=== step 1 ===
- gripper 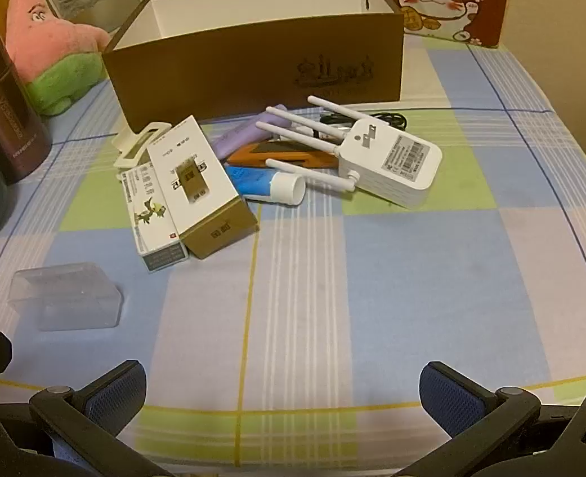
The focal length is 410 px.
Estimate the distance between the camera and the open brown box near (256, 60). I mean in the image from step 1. About 44.1 cm.
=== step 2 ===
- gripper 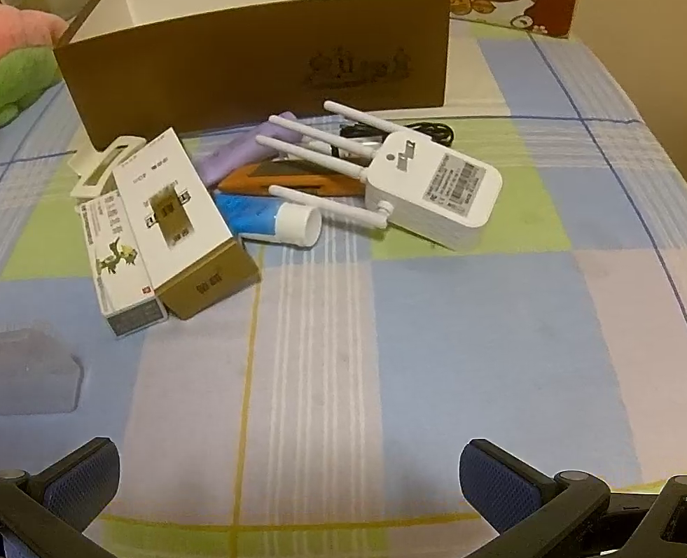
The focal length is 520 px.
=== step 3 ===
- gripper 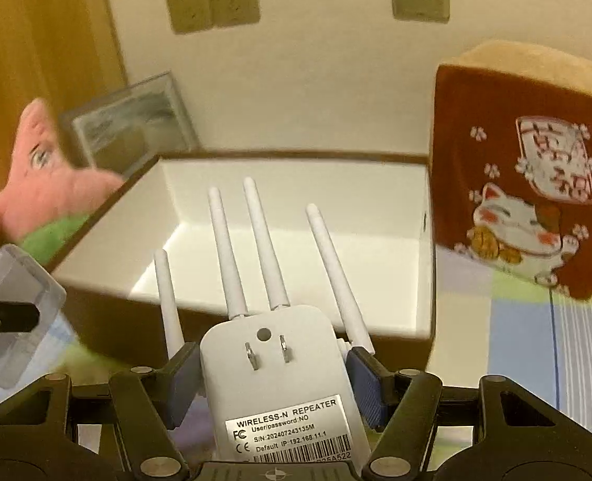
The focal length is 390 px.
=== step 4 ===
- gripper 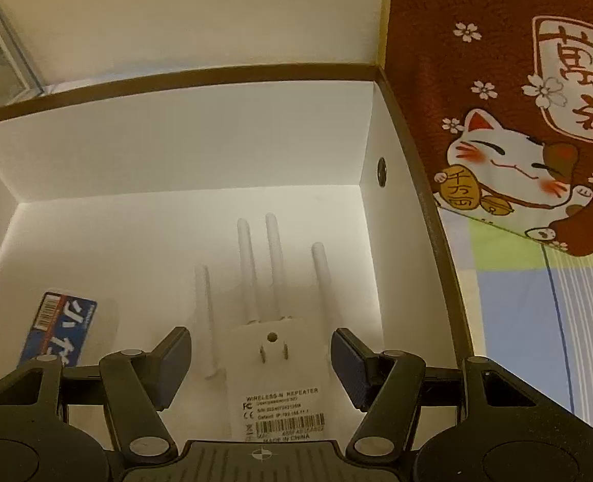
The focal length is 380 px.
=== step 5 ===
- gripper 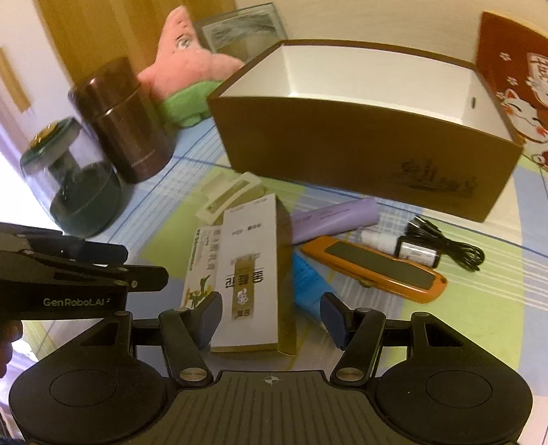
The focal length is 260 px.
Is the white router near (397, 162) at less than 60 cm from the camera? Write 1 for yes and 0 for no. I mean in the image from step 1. 1
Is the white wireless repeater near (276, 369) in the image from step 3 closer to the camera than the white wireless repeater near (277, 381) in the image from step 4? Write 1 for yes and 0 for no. 1
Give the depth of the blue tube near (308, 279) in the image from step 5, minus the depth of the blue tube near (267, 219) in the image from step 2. -10.9 cm.
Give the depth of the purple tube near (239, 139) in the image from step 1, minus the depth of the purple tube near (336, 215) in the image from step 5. 16.9 cm.
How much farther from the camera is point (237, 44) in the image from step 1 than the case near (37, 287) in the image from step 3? 21.1 cm.
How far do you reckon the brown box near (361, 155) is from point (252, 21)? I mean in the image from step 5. About 51.9 cm.
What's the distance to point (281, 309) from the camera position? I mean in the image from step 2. About 32.0 cm.
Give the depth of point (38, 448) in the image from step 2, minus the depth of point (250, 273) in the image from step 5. 5.0 cm.
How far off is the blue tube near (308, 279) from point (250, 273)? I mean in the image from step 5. About 5.8 cm.
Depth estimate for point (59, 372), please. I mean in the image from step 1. About 28.2 cm.
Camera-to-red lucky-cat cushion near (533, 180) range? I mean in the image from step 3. About 34.2 cm.
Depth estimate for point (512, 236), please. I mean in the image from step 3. About 38.9 cm.
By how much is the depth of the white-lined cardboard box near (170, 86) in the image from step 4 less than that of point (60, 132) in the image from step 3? 32.2 cm.
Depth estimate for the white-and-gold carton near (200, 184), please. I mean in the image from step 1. About 34.2 cm.
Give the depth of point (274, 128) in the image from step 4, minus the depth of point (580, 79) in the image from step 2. -25.0 cm.
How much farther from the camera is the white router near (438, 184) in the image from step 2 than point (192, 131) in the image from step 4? 7.0 cm.
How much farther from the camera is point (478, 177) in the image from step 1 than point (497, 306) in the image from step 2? 7.4 cm.
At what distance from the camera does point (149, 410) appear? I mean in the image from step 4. About 6.6 cm.
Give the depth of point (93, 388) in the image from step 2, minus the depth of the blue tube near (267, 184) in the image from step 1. -8.3 cm.
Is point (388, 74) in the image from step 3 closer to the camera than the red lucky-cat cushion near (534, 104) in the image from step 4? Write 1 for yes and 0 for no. 0
